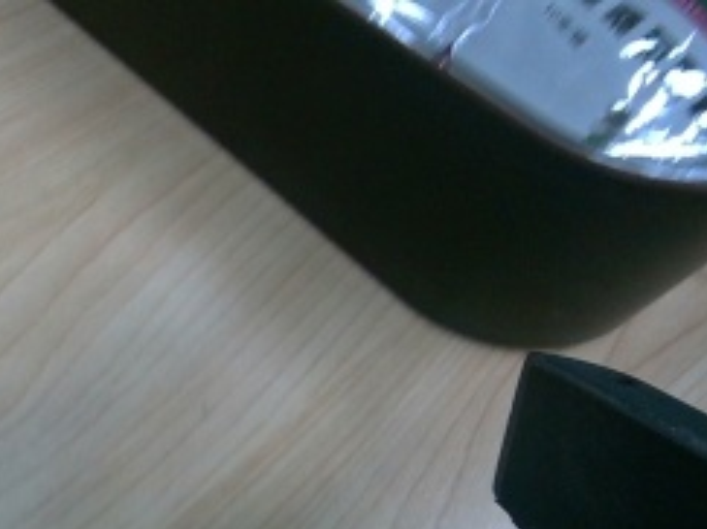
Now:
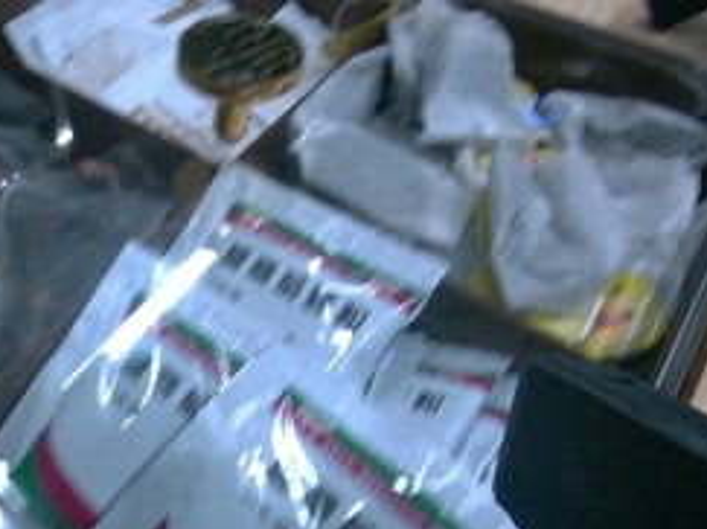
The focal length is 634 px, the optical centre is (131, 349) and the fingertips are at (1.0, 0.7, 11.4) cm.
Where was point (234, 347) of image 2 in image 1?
out of view
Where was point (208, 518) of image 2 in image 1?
[504, 29]
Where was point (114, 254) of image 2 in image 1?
out of view
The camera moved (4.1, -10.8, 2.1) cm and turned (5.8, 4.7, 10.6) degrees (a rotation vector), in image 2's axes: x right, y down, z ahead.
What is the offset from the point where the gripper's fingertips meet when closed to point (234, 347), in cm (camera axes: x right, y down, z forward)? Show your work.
Match in image 1: out of view, so can't triangulate
Depth by eye ≈ 15.3 cm
Right of the camera = (x - centre x) × depth / focal length = (234 - 131) × 15.3 / 634 = 2.5 cm
Down from the camera = (y - centre y) × depth / focal length = (347 - 349) × 15.3 / 634 = 0.0 cm
Offset = (right, down, depth) - fingertips = (2.5, 0.0, 15.3) - (1.0, 0.7, 11.4) = (1.5, -0.7, 3.9) cm
If I closed now, would that point be between the fingertips? no
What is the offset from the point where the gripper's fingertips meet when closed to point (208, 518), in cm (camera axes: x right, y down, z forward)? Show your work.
Match in image 1: (504, 29)
Lens distortion: small
With the camera's turn undone = (504, 29) rotated by (-5.8, -4.7, -10.6) degrees = (369, 64)
Disparity in y = 64 - 518 = -454 px
Pixels from centre = 64 - 349 = -285 px
Depth = (focal length × move down - pixels from centre × move ahead) / disparity = (634 × (-10.8) - (-285) × 2.1) / (-454) = (-6847.2 - (-598.5)) / (-454) = -6248.7 / (-454) = 13.8 cm
Right of the camera = (x - centre x) × depth / focal length = (208 - 131) × 13.8 / 634 = 1.7 cm
Down from the camera = (y - centre y) × depth / focal length = (518 - 349) × 13.8 / 634 = 3.7 cm
Offset = (right, down, depth) - fingertips = (1.7, 3.7, 13.8) - (1.0, 0.7, 11.4) = (0.7, 3.0, 2.4) cm
If I closed now, would that point be between the fingertips? no
